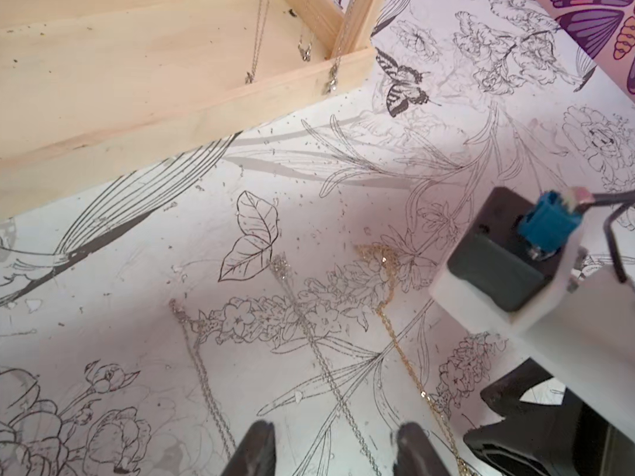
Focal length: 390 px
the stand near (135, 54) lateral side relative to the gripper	left
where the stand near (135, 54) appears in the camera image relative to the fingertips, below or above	above
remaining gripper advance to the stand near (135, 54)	26.8 centimetres
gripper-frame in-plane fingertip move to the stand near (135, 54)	15.8 centimetres to the left and 5.8 centimetres up
